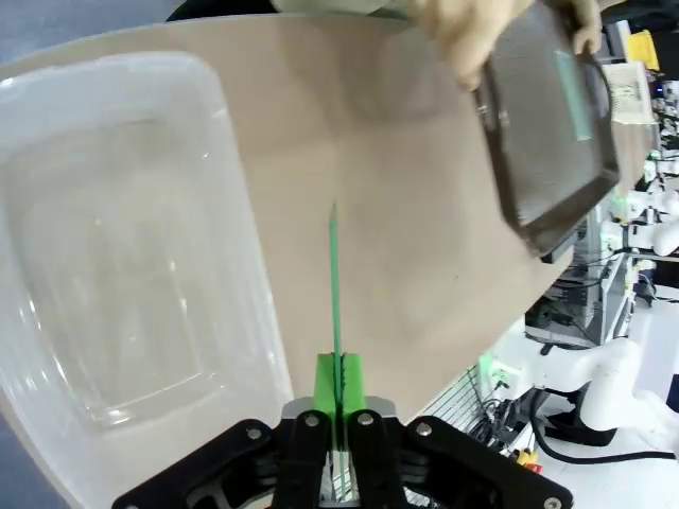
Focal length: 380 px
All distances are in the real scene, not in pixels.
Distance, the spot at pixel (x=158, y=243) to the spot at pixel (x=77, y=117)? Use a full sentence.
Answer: The distance separating the spot at pixel (x=158, y=243) and the spot at pixel (x=77, y=117) is roughly 13.9 centimetres.
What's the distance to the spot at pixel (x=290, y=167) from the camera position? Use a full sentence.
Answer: The camera is separated from the spot at pixel (x=290, y=167) by 39.9 centimetres.
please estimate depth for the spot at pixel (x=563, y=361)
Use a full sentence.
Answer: In this image, the depth of the spot at pixel (x=563, y=361) is roughly 82.4 centimetres.
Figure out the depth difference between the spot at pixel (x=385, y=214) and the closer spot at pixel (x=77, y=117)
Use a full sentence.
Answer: The difference in camera distance, the spot at pixel (x=385, y=214) minus the spot at pixel (x=77, y=117), is 22.9 centimetres.
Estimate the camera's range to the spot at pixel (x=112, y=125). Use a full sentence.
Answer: The range from the camera to the spot at pixel (x=112, y=125) is 28.2 centimetres.
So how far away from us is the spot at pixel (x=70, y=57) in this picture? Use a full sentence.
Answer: The spot at pixel (x=70, y=57) appears at a camera distance of 24.6 centimetres.
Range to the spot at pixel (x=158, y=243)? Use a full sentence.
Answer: The spot at pixel (x=158, y=243) sits 32.1 centimetres from the camera.
